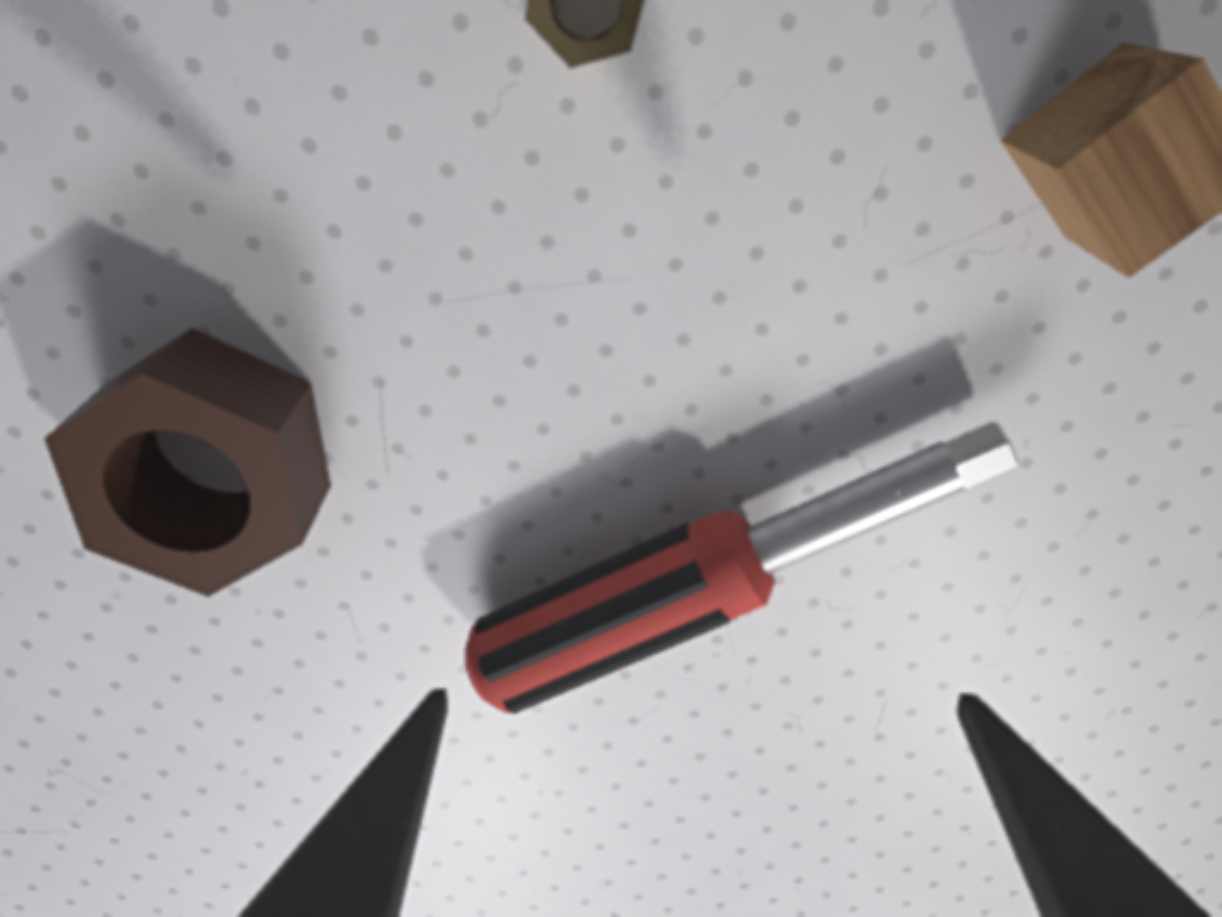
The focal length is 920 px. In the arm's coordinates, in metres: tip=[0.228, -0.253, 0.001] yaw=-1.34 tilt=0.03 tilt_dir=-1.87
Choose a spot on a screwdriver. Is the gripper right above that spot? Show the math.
Screwdriver: pixel (700, 576)
Spot straight below the gripper: (670, 469)
Offset right in the picture ≈ 0.005 m
Offset up in the picture ≈ -0.011 m
Picture right, in the arm's axes = (cos(yaw), sin(yaw)) = (cos(-1.34), sin(-1.34)) = (0.229, -0.973)
Picture up, in the arm's axes = (-sin(yaw), cos(yaw)) = (0.973, 0.229)
Move = offset right * picture right + offset up * picture up = 0.005 * (0.229, -0.973) + (-0.011) * (0.973, 0.229) = (-0.010, -0.007) m
Target = tip + move = (0.228, -0.253) + (-0.010, -0.007) = (0.218, -0.260) m
Length of the move = sqrt((-0.010)^2 + (-0.007)^2) = 0.012 m
Lined up (within 0.02 m)? 0.012 < 0.02, so yes
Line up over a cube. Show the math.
Cube: pixel (1127, 156)
Spot straight below the gripper: (670, 469)
Offset right in the picture ≈ 0.061 m
Offset up in the picture ≈ 0.063 m
Picture right, in the arm's axes = (cos(yaw), sin(yaw)) = (cos(-1.34), sin(-1.34)) = (0.229, -0.973)
Picture up, in the arm's axes = (-sin(yaw), cos(yaw)) = (0.973, 0.229)
Move = offset right * picture right + offset up * picture up = 0.061 * (0.229, -0.973) + 0.063 * (0.973, 0.229) = (0.075, -0.045) m
Target = tip + move = (0.228, -0.253) + (0.075, -0.045) = (0.303, -0.298) m
Length of the move = sqrt(0.075^2 + (-0.045)^2) = 0.087 m
Lined up before moving (within 0.02 m)? 0.087 >= 0.02, so no
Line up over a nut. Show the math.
Nut: pixel (170, 507)
Spot straight below the gripper: (670, 469)
Offset right in the picture ≈ -0.093 m
Offset up in the picture ≈ -0.002 m
Picture right, in the arm's axes = (cos(yaw), sin(yaw)) = (cos(-1.34), sin(-1.34)) = (0.229, -0.973)
Picture up, in the arm's axes = (-sin(yaw), cos(yaw)) = (0.973, 0.229)
Move = offset right * picture right + offset up * picture up = -0.093 * (0.229, -0.973) + (-0.002) * (0.973, 0.229) = (-0.023, 0.090) m
Target = tip + move = (0.228, -0.253) + (-0.023, 0.090) = (0.205, -0.163) m
Length of the move = sqrt((-0.023)^2 + 0.090^2) = 0.093 m
Lined up before moving (within 0.02 m)? 0.093 >= 0.02, so no
